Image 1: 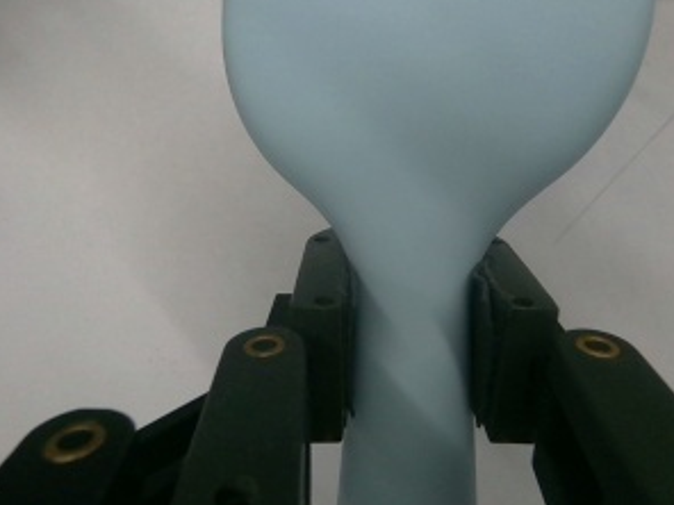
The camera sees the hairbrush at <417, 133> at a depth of 7 centimeters.
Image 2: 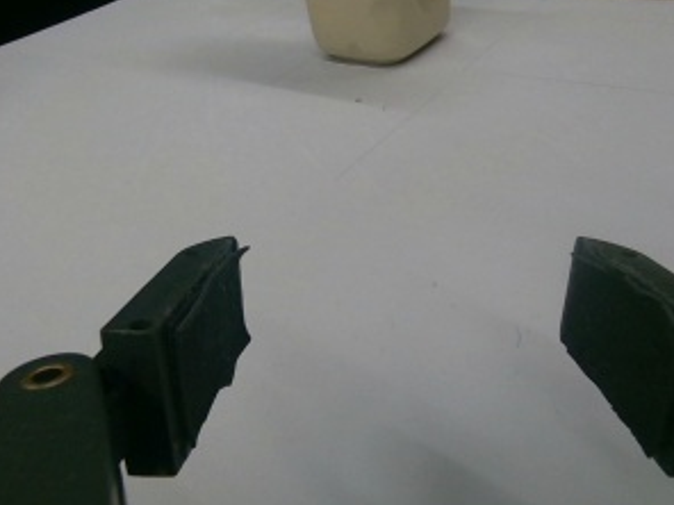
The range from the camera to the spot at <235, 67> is 38 centimeters.
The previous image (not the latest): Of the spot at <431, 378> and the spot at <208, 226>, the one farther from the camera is the spot at <208, 226>.
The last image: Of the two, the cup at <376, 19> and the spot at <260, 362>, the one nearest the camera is the spot at <260, 362>.
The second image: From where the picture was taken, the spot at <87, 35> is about 52 centimeters away.
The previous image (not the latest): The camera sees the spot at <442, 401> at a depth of 8 centimeters.
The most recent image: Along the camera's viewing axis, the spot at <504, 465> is 13 centimeters out.
